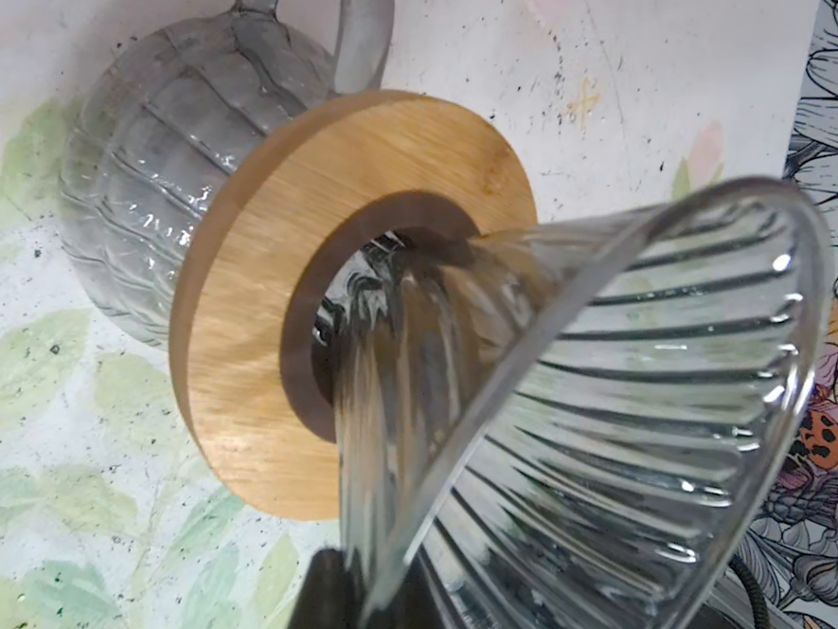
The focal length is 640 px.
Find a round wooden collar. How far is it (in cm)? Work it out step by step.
Location: (381, 163)
Edge pixels: (206, 459), (448, 102)
Size in pixels = √((448 - 206)² + (459 - 102)²) = 431 px
True size ≈ 8.8 cm
Distance = focal length · true size / size in pixels = 640 · 8.8 / 431 = 13.1 cm
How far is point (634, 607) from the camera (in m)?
0.136
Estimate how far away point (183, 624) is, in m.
0.289
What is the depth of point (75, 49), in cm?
19.5
